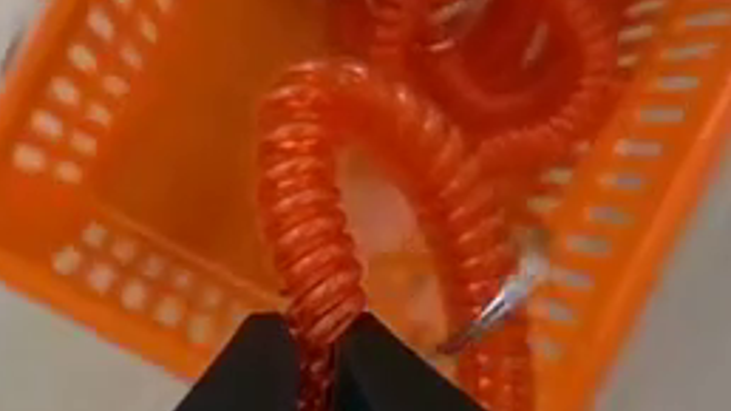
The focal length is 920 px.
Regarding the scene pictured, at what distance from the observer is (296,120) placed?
0.114 metres

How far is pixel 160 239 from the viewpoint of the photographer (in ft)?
0.659

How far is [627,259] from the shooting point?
0.169 m

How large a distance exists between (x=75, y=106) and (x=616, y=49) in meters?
0.111

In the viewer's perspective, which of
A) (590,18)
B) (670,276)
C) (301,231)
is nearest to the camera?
(301,231)

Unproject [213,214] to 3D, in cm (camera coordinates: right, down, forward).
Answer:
(-3.5, 0.2, 20.9)

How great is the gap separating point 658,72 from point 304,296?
11.3 centimetres

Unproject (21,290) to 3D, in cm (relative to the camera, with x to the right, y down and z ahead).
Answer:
(-6.0, 1.5, 15.3)

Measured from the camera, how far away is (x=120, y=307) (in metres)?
0.159

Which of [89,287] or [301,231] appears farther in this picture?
[89,287]

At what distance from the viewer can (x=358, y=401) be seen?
0.086 m

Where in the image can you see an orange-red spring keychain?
(366, 196)

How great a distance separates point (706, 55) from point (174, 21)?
0.110 meters

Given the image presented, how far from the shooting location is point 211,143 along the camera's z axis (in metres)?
0.210

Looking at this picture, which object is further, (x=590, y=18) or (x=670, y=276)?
(x=670, y=276)

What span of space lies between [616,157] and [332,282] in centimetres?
10.0

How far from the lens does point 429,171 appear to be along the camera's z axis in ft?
0.381

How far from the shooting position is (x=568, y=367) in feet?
0.545
